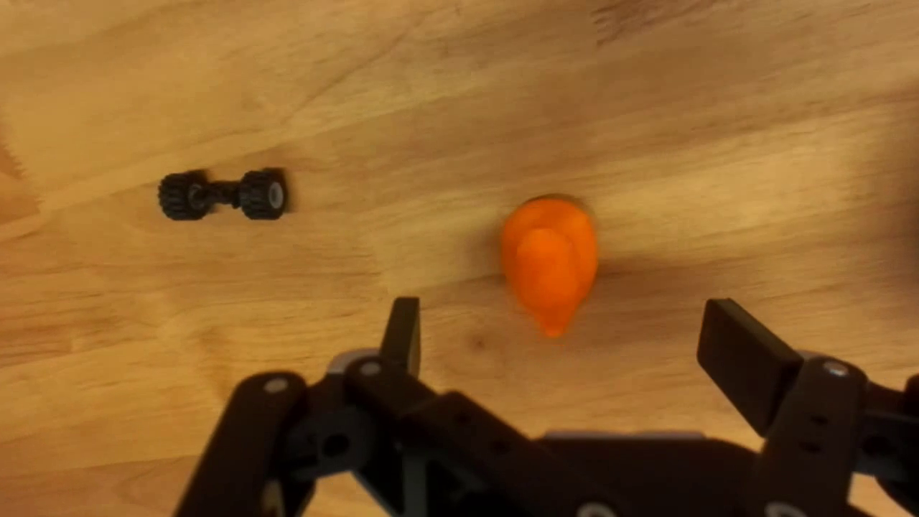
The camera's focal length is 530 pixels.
At its longest, the orange toy duck near x=548, y=258 measures roughly 0.058 m.
Edge to edge, the orange toy duck near x=548, y=258 spans 0.038 m.
From the lens, the orange toy duck near x=548, y=258 is about 0.196 m away.
Between the axle near x=223, y=194 and the orange toy duck near x=548, y=258, the distance is 0.138 m.
